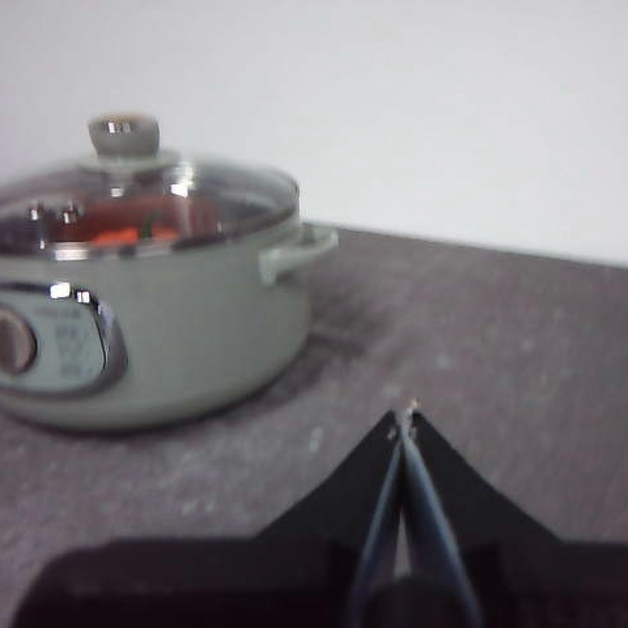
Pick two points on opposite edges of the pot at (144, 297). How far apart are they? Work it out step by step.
Actual span: about 21.6 cm
Edges: (155, 121), (155, 424)
Span in pixels = 424 - 121 = 303 px
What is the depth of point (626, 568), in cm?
5.5
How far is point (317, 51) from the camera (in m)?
0.787
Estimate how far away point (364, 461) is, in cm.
10.3
